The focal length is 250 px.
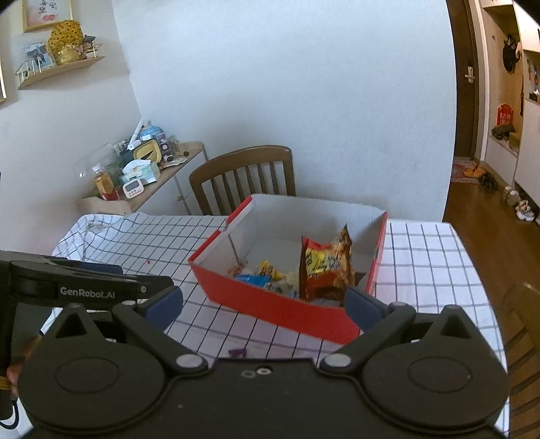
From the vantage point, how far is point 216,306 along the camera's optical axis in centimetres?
43.7

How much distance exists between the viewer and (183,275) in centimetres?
52.2

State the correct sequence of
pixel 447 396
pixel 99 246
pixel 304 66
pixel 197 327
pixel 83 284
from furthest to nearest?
pixel 304 66 → pixel 99 246 → pixel 197 327 → pixel 83 284 → pixel 447 396

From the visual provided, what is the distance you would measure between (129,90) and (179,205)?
0.748m

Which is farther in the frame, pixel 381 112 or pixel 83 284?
pixel 381 112

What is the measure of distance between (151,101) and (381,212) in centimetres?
128.6

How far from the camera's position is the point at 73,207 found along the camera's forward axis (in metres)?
0.821

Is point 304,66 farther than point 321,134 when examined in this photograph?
No

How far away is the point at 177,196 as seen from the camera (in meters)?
1.041

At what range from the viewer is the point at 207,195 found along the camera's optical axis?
1.084 meters

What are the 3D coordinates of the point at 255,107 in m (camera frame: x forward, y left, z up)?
(1.061, 0.044, 0.562)

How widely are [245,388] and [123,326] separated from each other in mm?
48

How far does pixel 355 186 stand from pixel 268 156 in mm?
471

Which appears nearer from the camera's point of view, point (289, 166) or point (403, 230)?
point (403, 230)

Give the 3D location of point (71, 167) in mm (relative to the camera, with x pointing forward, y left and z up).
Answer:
(797, 813, 263)

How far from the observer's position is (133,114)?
1130mm

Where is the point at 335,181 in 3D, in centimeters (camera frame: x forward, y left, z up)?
(119.7, -35.1, 24.3)

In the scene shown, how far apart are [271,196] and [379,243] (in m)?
0.238

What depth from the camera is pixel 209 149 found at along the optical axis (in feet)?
4.115

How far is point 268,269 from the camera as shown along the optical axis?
443mm

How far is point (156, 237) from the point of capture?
0.663m

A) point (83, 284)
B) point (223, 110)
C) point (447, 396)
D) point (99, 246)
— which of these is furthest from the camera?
point (223, 110)

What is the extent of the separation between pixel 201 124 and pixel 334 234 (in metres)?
0.994
